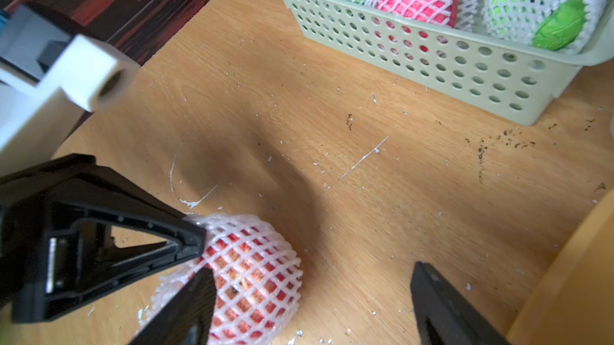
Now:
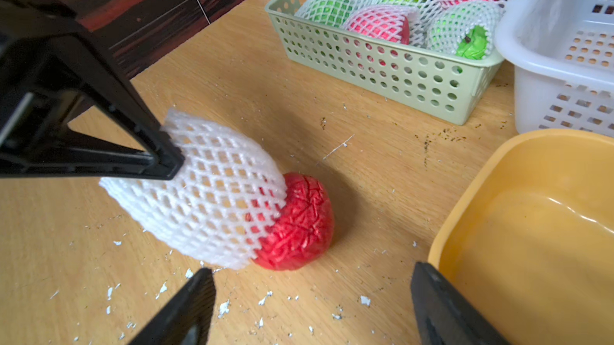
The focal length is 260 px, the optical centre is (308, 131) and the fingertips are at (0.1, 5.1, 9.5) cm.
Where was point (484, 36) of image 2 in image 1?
[580, 11]
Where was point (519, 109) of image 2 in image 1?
out of view
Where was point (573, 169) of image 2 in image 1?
out of view
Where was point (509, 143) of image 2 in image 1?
out of view
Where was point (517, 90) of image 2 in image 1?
out of view
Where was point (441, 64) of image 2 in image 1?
[511, 57]
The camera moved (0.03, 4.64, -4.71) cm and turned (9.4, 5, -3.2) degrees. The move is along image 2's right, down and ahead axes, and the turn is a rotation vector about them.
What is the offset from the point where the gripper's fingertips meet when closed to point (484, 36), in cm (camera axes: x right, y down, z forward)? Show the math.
Match in image 1: (580, 11)
Lens distortion: small
With the camera's turn undone = (580, 11) rotated by (-9.4, -5, 3.2) degrees = (529, 79)
Shift in x = 529 − 484 = 45 px
Pixels from centre = 529 − 308 = 221 px
Depth = (focal length × move right − pixels from centre × move ahead) ÷ shift = (260 × 0.03 − 221 × (-4.71)) ÷ 45 = (7.8 − (-1040.91)) ÷ 45 = 1048.71 ÷ 45 = 23.3 cm
Right of the camera ≈ 15.8 cm
Down from the camera ≈ -8.0 cm
From the fingertips = (right, down, depth) − fingertips = (15.8, -8.0, 23.3) − (0.1, 5.1, 9.5) = (15.7, -13.1, 13.8) cm
Between the fingers? no
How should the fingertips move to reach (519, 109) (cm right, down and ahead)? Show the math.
Match in image 1: out of view, so can't triangulate
Depth ≈ 21.5 cm
Right of the camera = (x − centre x) × depth ÷ focal length = (519 − 308) × 21.5 ÷ 260 = 17.4 cm
Down from the camera = (y − centre y) × depth ÷ focal length = (109 − 131) × 21.5 ÷ 260 = -1.8 cm
From the fingertips = (right, down, depth) − fingertips = (17.4, -1.8, 21.5) − (0.1, 5.1, 9.5) = (17.3, -6.9, 12.0) cm
Between the fingers? no
